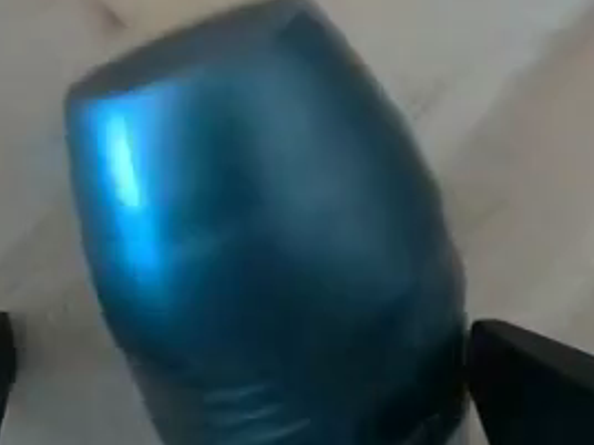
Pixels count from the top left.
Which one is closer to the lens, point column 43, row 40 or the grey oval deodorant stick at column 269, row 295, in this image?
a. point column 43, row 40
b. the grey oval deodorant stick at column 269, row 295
b
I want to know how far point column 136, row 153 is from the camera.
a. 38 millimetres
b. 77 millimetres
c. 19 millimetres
b
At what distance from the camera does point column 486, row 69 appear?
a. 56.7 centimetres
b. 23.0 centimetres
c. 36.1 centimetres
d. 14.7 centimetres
d
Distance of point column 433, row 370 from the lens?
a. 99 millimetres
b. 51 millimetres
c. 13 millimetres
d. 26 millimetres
a
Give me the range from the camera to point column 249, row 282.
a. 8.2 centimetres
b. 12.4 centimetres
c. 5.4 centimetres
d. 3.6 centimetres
a
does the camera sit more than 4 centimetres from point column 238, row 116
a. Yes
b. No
a
